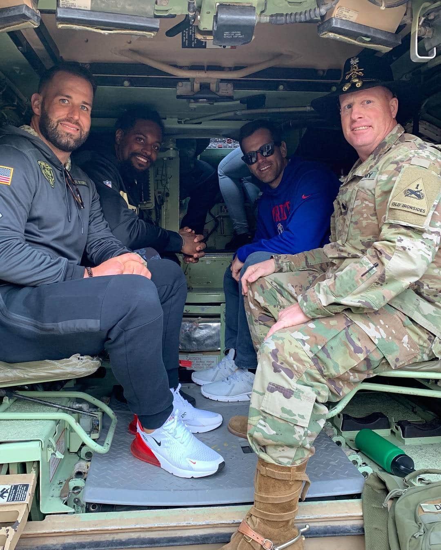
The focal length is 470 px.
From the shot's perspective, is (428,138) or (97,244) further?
(428,138)

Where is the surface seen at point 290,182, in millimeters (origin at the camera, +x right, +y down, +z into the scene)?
(478, -627, 3213)

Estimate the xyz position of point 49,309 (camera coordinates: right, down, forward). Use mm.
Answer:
(-654, 130, 1808)

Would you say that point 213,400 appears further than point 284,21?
Yes

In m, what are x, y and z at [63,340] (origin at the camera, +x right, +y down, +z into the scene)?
(-0.61, 0.26, 1.85)

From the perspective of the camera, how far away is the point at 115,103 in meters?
3.42

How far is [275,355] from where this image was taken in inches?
69.4

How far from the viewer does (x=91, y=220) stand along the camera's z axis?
2627 millimetres

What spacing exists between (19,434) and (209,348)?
5.19 feet

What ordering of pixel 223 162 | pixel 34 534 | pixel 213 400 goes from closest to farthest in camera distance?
1. pixel 34 534
2. pixel 213 400
3. pixel 223 162

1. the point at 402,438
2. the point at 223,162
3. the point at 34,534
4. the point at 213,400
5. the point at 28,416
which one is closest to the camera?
the point at 34,534

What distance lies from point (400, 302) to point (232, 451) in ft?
3.38

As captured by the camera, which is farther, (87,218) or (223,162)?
(223,162)

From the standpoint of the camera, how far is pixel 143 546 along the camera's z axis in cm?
161

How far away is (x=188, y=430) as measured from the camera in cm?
210

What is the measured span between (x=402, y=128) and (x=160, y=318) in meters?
1.47

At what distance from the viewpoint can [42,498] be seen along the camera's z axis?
1.77 meters

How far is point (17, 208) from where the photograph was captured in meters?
2.01

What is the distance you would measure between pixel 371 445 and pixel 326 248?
97 cm

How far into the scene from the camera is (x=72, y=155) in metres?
3.30

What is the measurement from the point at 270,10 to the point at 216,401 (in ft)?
6.73

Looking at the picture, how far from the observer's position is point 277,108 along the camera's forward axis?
3.32m

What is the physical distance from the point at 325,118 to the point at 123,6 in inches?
85.2
